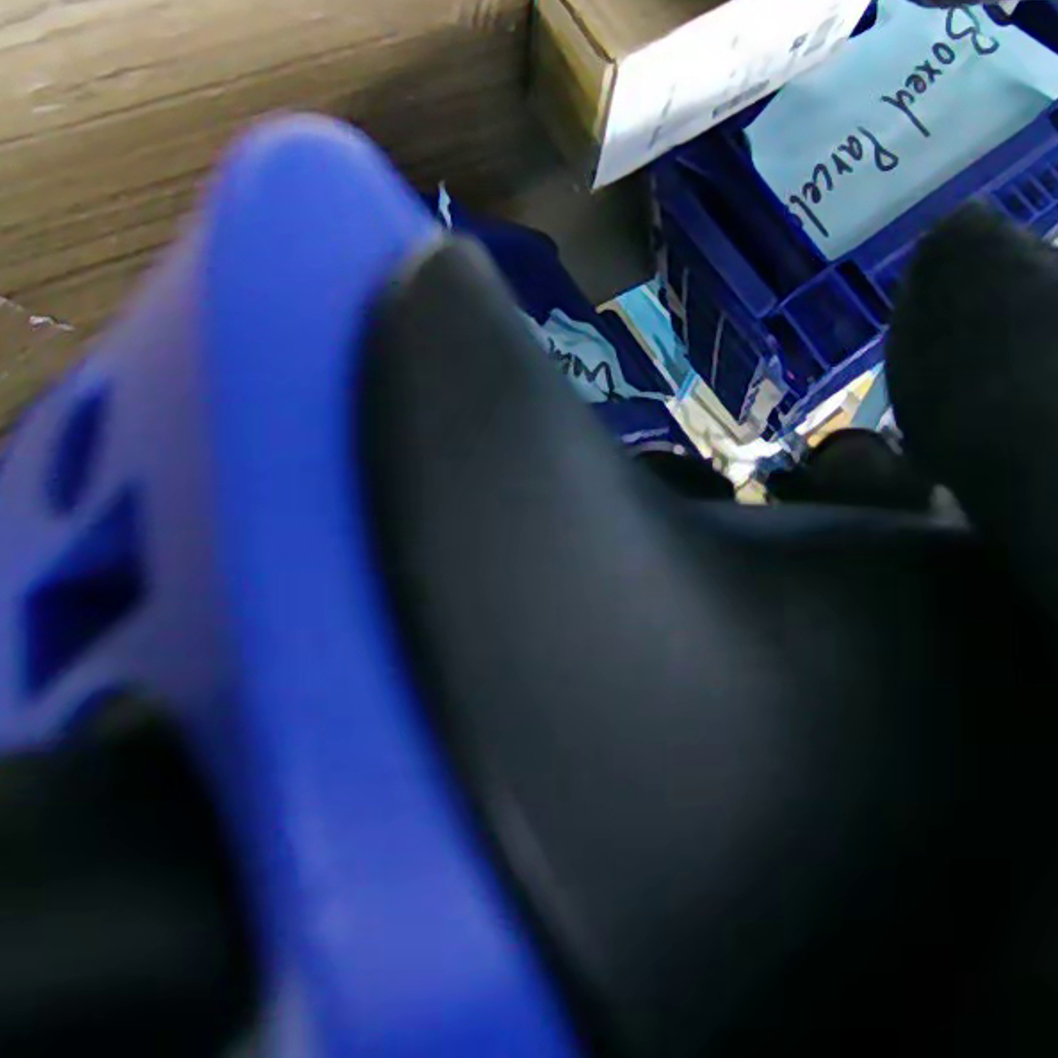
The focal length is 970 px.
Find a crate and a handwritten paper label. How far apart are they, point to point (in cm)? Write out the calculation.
Crate: at (781, 312), depth ≈ 42.8 cm
Handwritten paper label: at (939, 81), depth ≈ 44.3 cm
Offset in the image plane ≈ 13.1 cm
Depth offset = 44.3 − 42.8 = 1.5 cm
Total distance = √(offset in the image plane² + depth offset²) = √(13.1² + 1.5²) = 13.2 cm
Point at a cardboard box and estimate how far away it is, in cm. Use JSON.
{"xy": [670, 40], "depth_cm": 29.3}
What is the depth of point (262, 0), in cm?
24.2
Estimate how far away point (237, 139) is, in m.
0.282
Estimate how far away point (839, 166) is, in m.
0.441
